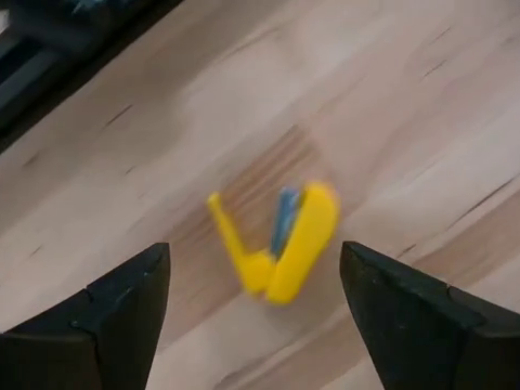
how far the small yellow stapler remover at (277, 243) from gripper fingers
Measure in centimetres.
1.0
